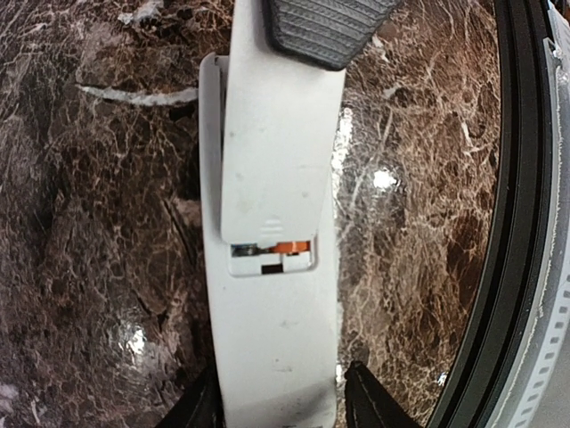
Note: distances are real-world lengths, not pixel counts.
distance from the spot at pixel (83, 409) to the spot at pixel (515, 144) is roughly 0.234 m
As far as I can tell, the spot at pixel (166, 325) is 0.092 m from the camera.
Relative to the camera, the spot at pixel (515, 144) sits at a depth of 0.126 m.
